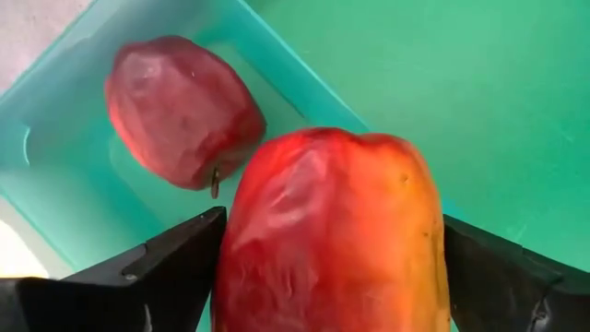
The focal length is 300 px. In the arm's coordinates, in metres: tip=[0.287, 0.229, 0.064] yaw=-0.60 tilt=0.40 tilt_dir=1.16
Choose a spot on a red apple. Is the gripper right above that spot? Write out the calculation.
Red apple: pixel (333, 241)
Spot straight below the gripper: (325, 221)
Error right in the picture ≈ 0.001 m
Error up in the picture ≈ 0.000 m
Picture right, in the arm's axes = (cos(yaw), sin(yaw)) = (cos(-0.60), sin(-0.60)) = (0.825, -0.565)
Picture up, in the arm's axes = (-sin(yaw), cos(yaw)) = (0.565, 0.825)
Move = error right × picture right + error up × picture up = 0.001 × (0.825, -0.565) + 0.000 × (0.565, 0.825) = (0.001, -0.001) m
Goal = tip + move = (0.287, 0.229) + (0.001, -0.001) = (0.288, 0.228) m
Length of the move = √(0.001² + (-0.001)²) = 0.001 m
Lined up (within 0.02 m)? 0.001 < 0.02, so yes
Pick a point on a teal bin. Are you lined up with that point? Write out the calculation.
Teal bin: pixel (55, 184)
Spot straight below the gripper: (325, 221)
Error right in the picture ≈ -0.166 m
Error up in the picture ≈ 0.012 m
Picture right, in the arm's axes = (cos(yaw), sin(yaw)) = (cos(-0.60), sin(-0.60)) = (0.825, -0.565)
Picture up, in the arm's axes = (-sin(yaw), cos(yaw)) = (0.565, 0.825)
Move = error right × picture right + error up × picture up = -0.166 × (0.825, -0.565) + 0.012 × (0.565, 0.825) = (-0.130, 0.104) m
Goal = tip + move = (0.287, 0.229) + (-0.130, 0.104) = (0.157, 0.333) m
Length of the move = √((-0.130)² + 0.104²) = 0.166 m
Lined up (within 0.02 m)? 0.166 ≥ 0.02, so no
